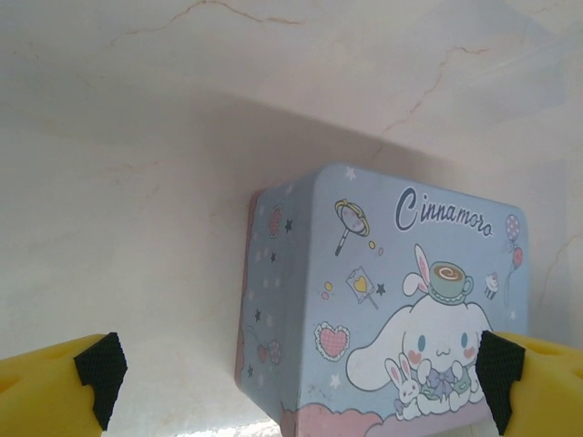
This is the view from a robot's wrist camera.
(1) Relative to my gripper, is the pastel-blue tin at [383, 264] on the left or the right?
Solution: right
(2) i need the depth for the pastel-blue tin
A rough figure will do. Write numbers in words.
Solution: seventeen centimetres
